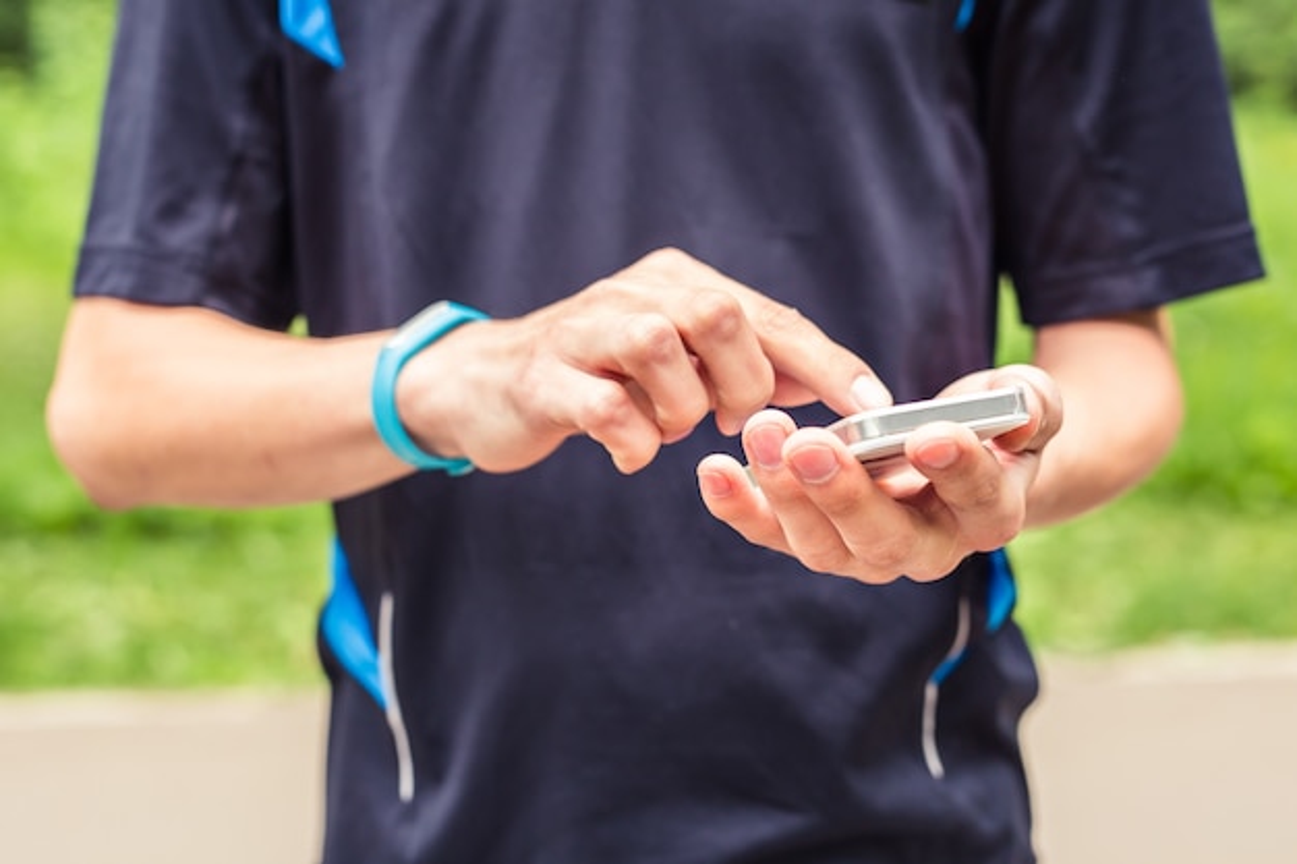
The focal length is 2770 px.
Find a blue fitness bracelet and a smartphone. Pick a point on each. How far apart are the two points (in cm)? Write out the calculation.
Blue fitness bracelet: pixel (394, 365), depth ≈ 120.2 cm
Smartphone: pixel (912, 415), depth ≈ 105.7 cm
Gap in the image plane ≈ 21.2 cm
Depth gap = 120.2 − 105.7 = 14.5 cm
Distance = √(gap in the image plane² + depth gap²) = √(21.2² + 14.5²) = 25.7 cm
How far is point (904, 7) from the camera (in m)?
1.298
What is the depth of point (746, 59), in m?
1.292
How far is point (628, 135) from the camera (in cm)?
127.9
